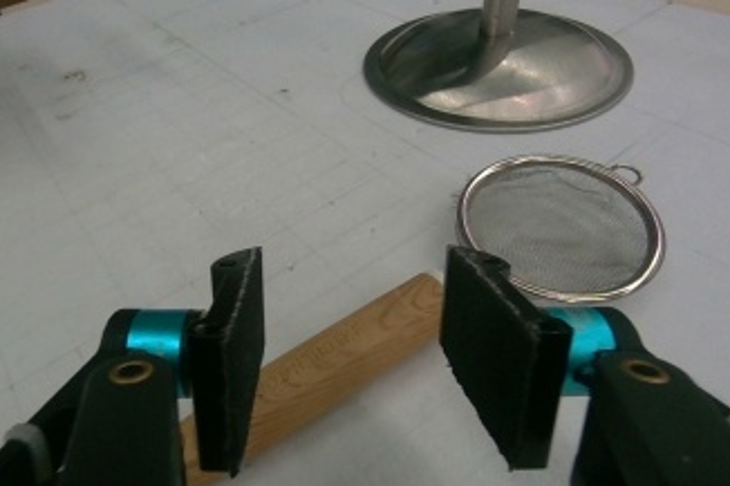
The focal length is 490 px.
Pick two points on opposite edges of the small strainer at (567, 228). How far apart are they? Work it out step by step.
Real size ≈ 7.1 cm
Edges: (457, 228), (661, 228)
Apparent size = 661 − 457 = 204 px
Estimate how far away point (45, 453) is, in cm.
6.5
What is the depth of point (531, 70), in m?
0.256
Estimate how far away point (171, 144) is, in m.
0.264
